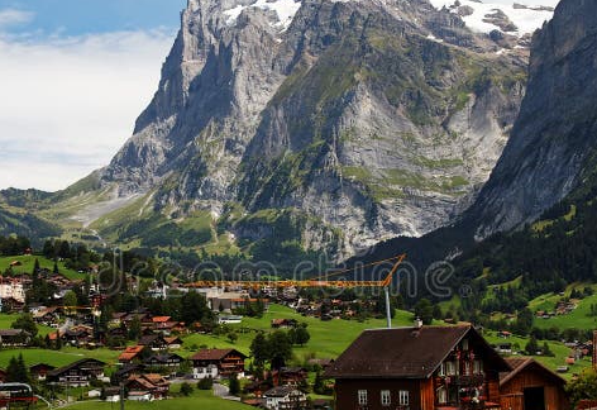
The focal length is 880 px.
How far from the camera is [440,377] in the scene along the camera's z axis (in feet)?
248

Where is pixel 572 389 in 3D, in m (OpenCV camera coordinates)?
(14.99, 10.08, 47.95)

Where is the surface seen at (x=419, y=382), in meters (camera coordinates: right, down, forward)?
(10.11, 14.86, 73.04)

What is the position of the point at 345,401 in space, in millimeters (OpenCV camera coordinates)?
(4235, 17532, 77637)

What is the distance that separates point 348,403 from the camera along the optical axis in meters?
77.4

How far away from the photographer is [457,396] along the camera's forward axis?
77.0m

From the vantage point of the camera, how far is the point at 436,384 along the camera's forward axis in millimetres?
75360

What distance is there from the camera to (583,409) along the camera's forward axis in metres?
70.3

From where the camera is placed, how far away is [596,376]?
4628cm

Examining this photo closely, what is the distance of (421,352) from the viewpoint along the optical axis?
7619cm

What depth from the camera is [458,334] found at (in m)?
76.6

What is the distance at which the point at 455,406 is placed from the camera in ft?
249
